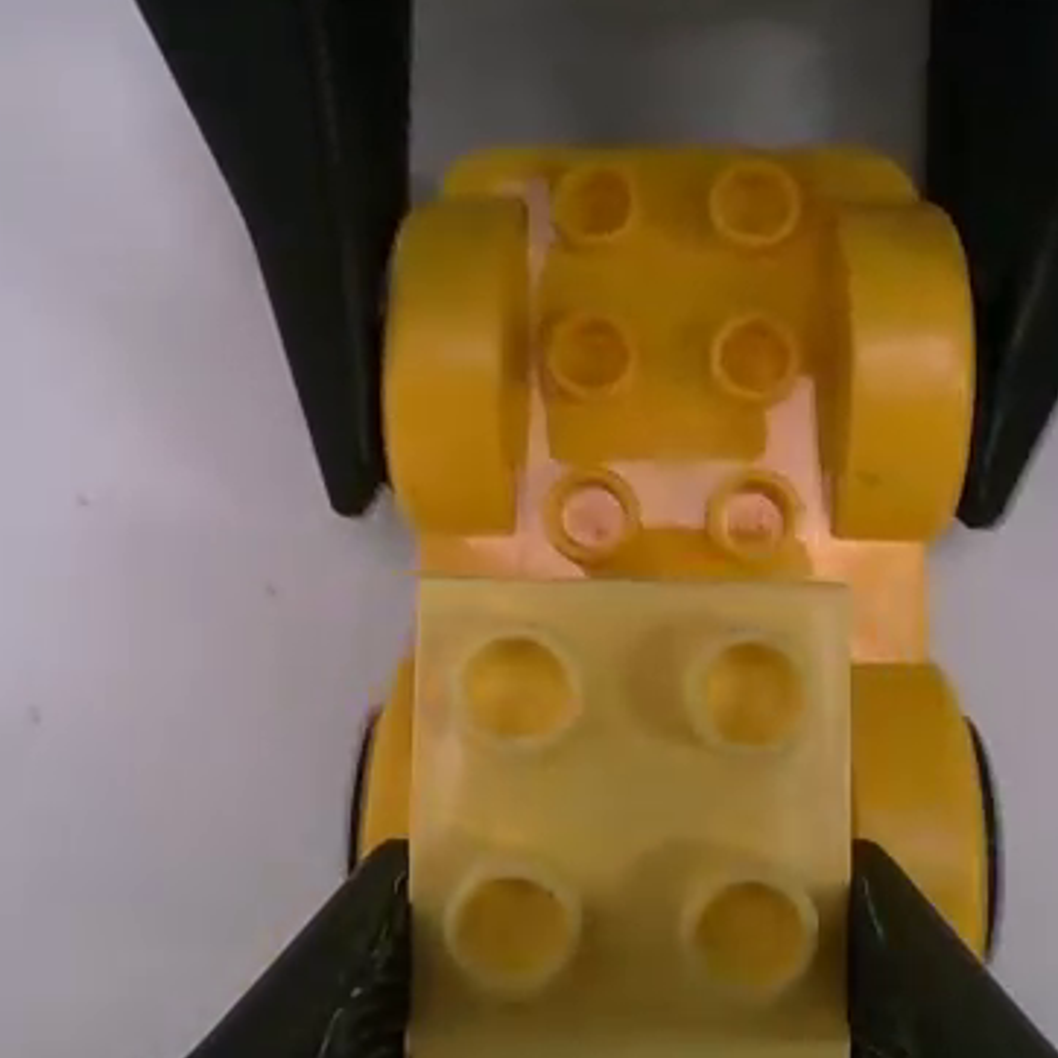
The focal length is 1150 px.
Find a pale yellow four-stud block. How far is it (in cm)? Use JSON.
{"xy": [635, 761], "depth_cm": 8.4}
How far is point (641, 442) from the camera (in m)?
0.11
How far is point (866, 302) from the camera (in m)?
0.10
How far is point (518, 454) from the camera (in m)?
0.11
